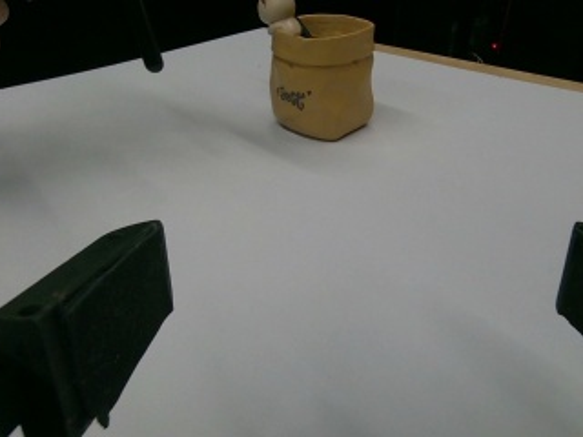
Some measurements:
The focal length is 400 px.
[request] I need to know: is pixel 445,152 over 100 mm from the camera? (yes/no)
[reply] Yes
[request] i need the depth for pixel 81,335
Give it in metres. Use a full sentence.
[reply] In camera coordinates, pixel 81,335 has a depth of 0.065 m.
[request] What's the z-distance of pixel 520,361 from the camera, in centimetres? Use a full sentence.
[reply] From the lens, pixel 520,361 is about 14.4 cm away.
